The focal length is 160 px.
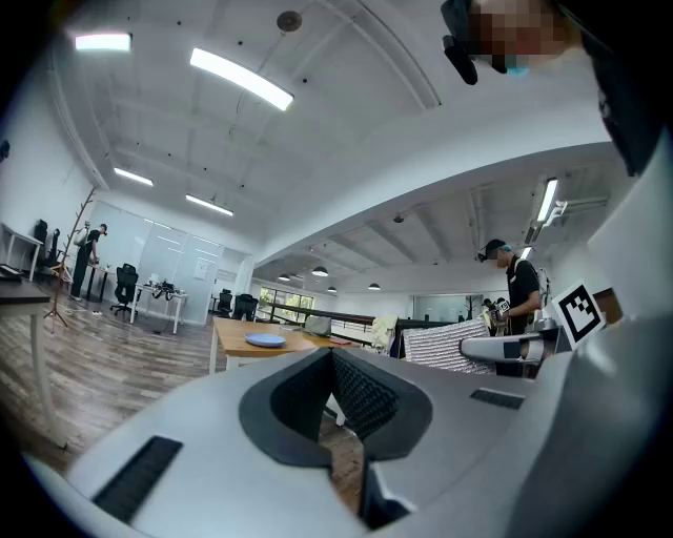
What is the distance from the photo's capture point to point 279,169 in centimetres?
294.6

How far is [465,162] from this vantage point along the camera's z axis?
0.98 metres

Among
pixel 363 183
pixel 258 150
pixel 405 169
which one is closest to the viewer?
pixel 405 169

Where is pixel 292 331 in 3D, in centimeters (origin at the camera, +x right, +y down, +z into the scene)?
(-37.4, 57.8, 138.1)

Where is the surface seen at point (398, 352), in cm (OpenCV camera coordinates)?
(46.8, 60.4, 101.9)

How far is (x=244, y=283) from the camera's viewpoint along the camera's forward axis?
429.8 centimetres

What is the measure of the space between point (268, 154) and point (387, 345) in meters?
3.62

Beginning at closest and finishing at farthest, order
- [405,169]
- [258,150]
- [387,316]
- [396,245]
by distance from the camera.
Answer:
[387,316]
[405,169]
[258,150]
[396,245]

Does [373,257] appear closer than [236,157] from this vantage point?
No

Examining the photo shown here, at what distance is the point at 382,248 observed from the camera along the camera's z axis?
5.32 metres

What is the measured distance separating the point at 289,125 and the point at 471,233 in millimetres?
4914

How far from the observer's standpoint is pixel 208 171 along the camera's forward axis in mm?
2836

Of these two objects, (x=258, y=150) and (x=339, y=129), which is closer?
(x=339, y=129)

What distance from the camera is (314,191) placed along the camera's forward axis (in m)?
2.86

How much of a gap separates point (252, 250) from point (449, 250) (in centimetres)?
639.7

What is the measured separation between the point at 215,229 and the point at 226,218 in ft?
1.55

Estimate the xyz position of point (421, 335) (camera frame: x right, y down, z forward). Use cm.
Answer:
(13.9, 10.6, 22.1)

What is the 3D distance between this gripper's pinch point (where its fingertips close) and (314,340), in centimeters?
112.6

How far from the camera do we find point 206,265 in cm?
358.8

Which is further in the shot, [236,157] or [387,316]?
[236,157]

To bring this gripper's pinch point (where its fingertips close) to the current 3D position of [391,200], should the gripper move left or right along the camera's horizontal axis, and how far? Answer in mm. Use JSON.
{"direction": "right", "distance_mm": 595}

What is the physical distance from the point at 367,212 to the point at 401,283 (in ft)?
16.11

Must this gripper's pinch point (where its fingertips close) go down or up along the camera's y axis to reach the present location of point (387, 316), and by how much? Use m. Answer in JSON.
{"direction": "down", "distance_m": 0.304}

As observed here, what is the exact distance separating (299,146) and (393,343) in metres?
3.30

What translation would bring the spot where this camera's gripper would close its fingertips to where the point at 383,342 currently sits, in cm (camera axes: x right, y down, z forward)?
(34.5, 46.2, 91.9)

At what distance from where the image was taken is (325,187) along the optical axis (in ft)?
8.52

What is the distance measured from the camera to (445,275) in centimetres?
502.9
